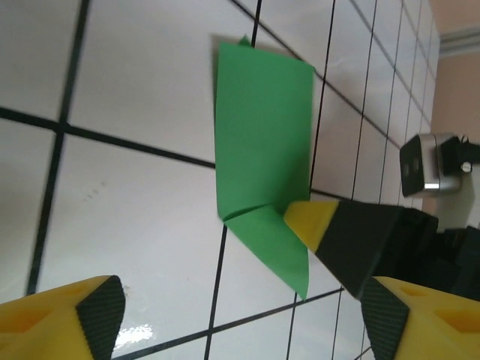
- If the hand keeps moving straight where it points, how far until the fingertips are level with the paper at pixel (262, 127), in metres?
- 0.13 m.
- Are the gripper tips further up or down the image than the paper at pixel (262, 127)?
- Down.
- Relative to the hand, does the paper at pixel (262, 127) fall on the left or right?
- Right.
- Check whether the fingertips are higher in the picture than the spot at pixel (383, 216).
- No.
